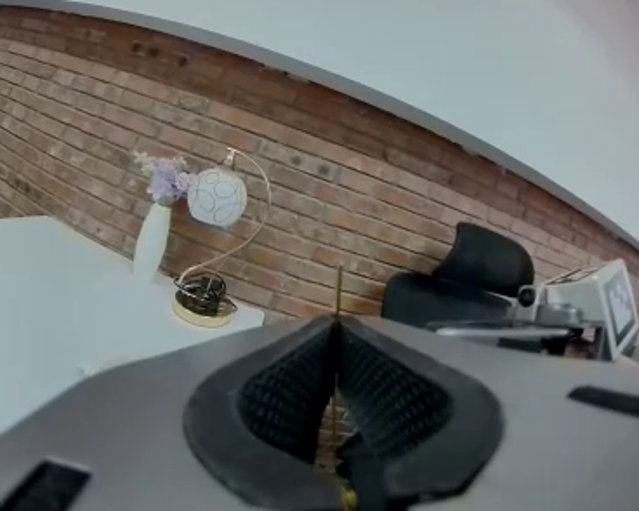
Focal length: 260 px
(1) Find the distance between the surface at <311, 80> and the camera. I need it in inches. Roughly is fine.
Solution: 25
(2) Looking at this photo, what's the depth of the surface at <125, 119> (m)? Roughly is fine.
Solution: 0.65
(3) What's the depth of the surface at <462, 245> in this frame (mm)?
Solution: 643
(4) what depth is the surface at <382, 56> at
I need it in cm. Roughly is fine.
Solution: 55
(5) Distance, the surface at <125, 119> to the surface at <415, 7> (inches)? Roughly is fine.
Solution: 38
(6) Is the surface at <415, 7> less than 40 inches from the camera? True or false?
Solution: True.
